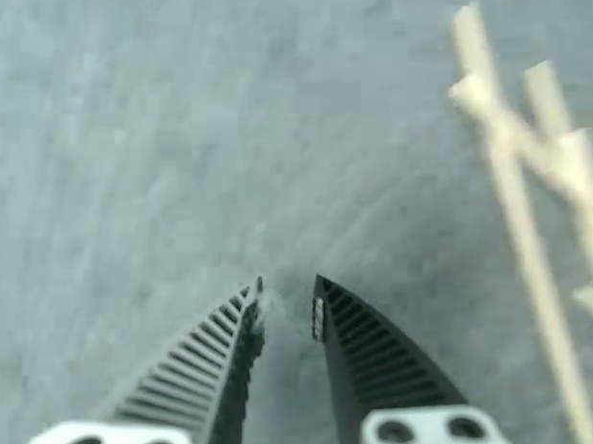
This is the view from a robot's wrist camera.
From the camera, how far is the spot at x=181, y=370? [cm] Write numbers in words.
Nine centimetres.
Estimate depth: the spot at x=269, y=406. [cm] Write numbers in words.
Fifteen centimetres.
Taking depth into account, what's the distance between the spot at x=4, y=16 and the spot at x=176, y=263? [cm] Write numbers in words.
Eleven centimetres.
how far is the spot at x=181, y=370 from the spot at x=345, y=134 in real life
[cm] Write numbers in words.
Twelve centimetres.
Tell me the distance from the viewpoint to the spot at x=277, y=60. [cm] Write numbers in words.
Seventeen centimetres.
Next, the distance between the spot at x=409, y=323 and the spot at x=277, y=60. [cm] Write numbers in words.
Twelve centimetres.
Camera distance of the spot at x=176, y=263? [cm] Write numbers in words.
Sixteen centimetres.
